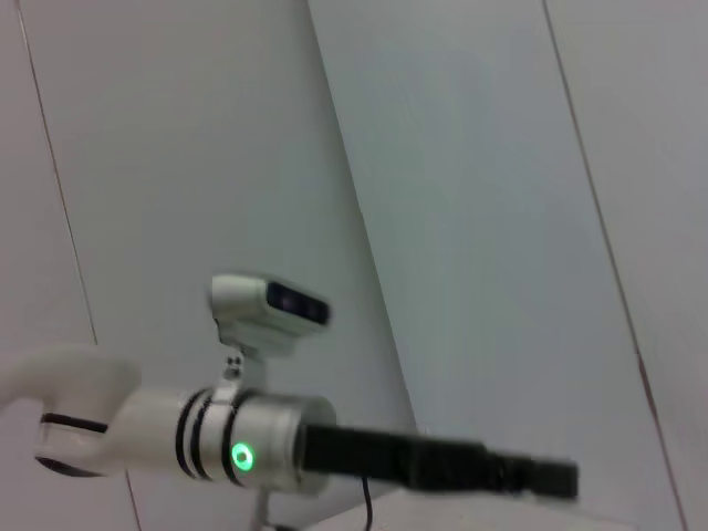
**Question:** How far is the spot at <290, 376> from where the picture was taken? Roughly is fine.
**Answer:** 0.86 metres

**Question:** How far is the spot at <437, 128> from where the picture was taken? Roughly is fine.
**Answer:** 0.76 metres

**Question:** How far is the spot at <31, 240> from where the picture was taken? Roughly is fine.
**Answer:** 0.70 metres

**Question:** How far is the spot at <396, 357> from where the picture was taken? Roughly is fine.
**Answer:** 0.95 metres

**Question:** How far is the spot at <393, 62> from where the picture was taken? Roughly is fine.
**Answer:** 0.81 metres

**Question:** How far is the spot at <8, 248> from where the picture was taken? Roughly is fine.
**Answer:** 0.69 metres

